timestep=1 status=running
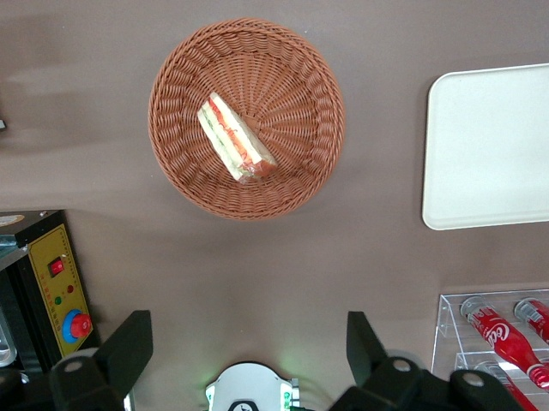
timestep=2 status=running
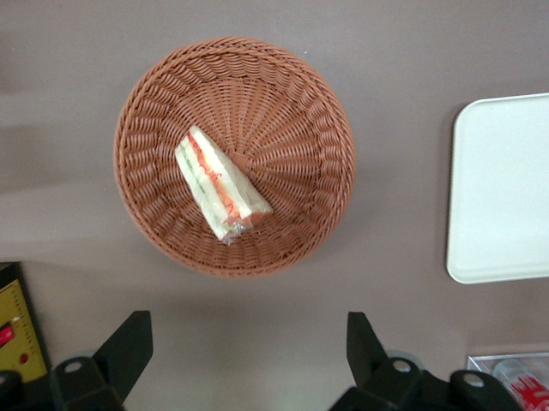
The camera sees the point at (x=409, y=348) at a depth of 545 millimeters.
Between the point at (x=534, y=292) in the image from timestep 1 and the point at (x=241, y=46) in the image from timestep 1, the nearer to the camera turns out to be the point at (x=241, y=46) in the image from timestep 1.
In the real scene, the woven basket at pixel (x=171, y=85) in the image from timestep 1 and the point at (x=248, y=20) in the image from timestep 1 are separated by 143 millimeters, point to point.
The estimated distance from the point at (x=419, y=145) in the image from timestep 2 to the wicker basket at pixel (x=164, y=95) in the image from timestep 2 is 337 millimeters.
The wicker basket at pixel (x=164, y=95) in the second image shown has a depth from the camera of 402 millimeters.
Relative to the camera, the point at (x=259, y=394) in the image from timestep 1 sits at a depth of 639 millimeters.
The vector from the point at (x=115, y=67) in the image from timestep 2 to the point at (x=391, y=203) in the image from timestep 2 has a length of 411 millimeters.
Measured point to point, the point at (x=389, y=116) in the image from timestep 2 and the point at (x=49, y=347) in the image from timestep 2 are 637 millimeters apart.
